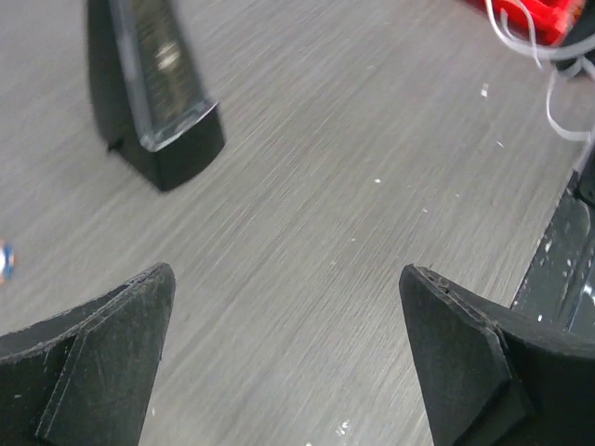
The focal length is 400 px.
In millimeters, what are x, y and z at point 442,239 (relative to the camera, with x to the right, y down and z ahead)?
(159, 18, 437)

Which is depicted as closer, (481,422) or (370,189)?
(481,422)

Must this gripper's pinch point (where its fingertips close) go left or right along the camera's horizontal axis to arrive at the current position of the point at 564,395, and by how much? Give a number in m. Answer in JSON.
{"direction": "right", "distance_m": 0.043}

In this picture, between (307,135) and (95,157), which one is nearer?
(95,157)

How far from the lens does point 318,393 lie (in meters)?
0.35

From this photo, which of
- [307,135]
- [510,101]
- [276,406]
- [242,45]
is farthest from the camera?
[510,101]

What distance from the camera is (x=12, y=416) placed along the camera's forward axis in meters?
0.06

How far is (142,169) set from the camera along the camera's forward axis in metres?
0.39

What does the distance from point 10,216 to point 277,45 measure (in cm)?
35.8

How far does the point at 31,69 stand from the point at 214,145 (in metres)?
0.23

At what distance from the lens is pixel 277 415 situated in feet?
1.10

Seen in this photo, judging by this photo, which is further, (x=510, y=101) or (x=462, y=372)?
(x=510, y=101)

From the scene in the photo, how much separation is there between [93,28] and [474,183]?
417 millimetres

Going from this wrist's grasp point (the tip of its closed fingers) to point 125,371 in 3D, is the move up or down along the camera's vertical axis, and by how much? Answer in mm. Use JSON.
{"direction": "down", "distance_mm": 20}

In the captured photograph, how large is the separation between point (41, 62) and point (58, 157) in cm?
12.9

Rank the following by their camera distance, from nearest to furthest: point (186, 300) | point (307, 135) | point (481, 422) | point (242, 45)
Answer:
point (481, 422), point (186, 300), point (307, 135), point (242, 45)

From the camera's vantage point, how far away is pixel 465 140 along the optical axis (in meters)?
0.50

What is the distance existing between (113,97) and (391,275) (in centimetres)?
30.6

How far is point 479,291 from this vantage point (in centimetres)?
41.7

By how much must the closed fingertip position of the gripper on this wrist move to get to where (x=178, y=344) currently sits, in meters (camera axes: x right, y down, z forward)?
(-0.101, 0.086, 0.197)

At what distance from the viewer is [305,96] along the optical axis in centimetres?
48.9

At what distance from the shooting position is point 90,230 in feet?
1.23

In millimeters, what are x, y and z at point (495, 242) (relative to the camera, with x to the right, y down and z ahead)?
(223, 21, 447)

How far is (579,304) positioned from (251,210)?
0.37m

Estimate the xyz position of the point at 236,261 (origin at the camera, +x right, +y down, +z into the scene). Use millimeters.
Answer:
(-58, 37, 386)

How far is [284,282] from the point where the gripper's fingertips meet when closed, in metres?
0.24

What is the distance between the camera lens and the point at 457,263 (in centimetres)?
42.7
